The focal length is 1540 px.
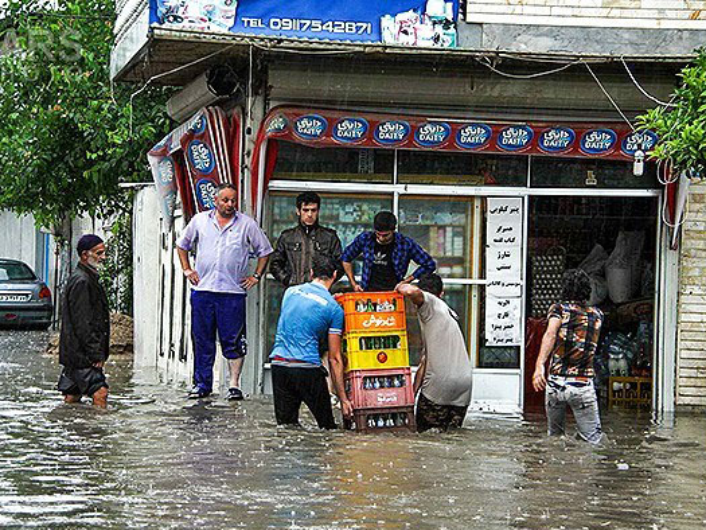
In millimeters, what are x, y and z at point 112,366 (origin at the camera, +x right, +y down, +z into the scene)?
(-3200, 1350, 20493)

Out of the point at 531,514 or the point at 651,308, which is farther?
the point at 651,308

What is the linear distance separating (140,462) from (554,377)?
335 cm

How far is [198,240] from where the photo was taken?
48.2 ft

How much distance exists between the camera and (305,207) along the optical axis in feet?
47.2

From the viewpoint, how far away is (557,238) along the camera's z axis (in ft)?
57.0

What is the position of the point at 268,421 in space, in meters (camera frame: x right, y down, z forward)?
(-0.71, 1.32, 13.00)

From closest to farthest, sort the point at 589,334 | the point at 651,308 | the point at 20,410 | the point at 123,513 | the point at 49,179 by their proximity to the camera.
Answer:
the point at 123,513
the point at 589,334
the point at 20,410
the point at 651,308
the point at 49,179

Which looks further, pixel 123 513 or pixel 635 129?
pixel 635 129

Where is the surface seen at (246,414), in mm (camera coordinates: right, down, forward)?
(-926, 1307, 13443)

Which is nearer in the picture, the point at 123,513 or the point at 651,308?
the point at 123,513

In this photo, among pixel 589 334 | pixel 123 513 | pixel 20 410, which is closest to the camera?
pixel 123 513

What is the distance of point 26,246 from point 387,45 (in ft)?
94.6

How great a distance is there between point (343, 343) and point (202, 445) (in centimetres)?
172

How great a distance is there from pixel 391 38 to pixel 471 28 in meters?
0.85

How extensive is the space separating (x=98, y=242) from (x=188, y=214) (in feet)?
12.6

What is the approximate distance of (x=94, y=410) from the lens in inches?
545

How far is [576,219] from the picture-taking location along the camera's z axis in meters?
17.1

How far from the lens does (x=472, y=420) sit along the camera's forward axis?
1439 centimetres

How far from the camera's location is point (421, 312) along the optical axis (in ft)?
41.6

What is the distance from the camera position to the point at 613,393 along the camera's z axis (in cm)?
1660

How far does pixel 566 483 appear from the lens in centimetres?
1021

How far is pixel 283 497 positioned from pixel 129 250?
16251 mm
